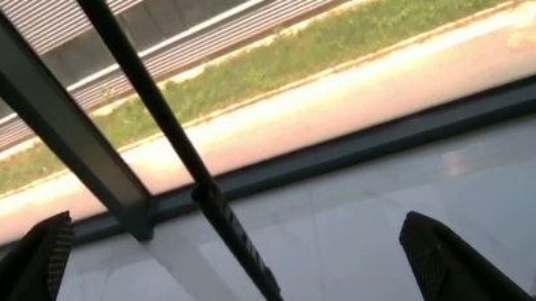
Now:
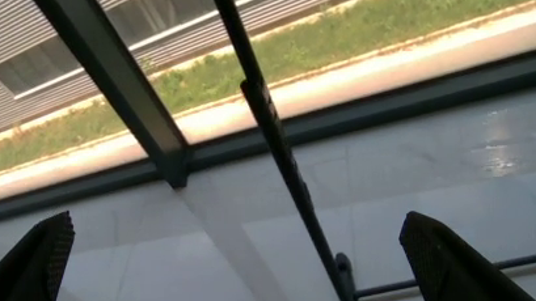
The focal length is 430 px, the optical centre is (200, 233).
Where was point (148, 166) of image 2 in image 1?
[111, 220]
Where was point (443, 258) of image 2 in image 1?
on the gripper
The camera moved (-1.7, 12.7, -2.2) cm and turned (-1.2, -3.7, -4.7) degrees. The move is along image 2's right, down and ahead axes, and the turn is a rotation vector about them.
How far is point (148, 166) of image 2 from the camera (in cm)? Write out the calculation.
Same point in image 1: (111, 220)
Lens distortion: small
With the camera's turn undone = (111, 220) rotated by (1.2, 3.7, 4.7) degrees = (141, 205)
Disparity in y = 205 − 166 = 39 px
Pixels from centre = 205 − 233 = -28 px
Depth = (focal length × move down − pixels from centre × move ahead) / disparity = (430 × 12.7 − (-28) × (-2.2)) / 39 = (5461 − 61.6) / 39 = 5399.4 / 39 = 138.4 cm
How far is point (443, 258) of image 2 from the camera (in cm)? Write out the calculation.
Same point in image 1: it moves with the camera, so can't triangulate
Estimated depth ≈ 20.6 cm
